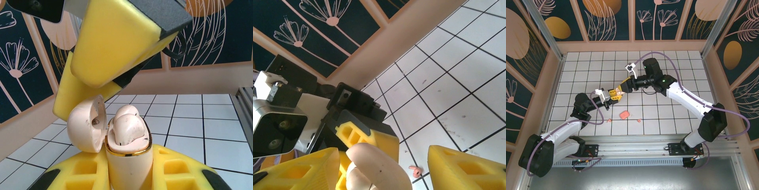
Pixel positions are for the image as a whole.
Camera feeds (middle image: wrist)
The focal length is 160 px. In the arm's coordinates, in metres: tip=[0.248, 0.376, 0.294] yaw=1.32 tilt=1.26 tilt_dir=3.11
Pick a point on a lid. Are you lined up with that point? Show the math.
Lid: pixel (375, 166)
Spot straight below the gripper: (384, 155)
Error right in the picture ≈ -0.005 m
Error up in the picture ≈ -0.006 m
Picture right, in the arm's axes = (cos(yaw), sin(yaw)) = (cos(1.32), sin(1.32)) = (0.248, 0.969)
Picture up, in the arm's axes = (-sin(yaw), cos(yaw)) = (-0.969, 0.248)
Move = error right × picture right + error up × picture up = -0.005 × (0.248, 0.969) + (-0.006) × (-0.969, 0.248) = (0.005, -0.006) m
Goal = tip + move = (0.248, 0.376) + (0.005, -0.006) = (0.253, 0.370) m
Distance to move = √(0.005² + (-0.006)²) = 0.008 m
Lined up (within 0.02 m)? 0.008 < 0.02, so yes
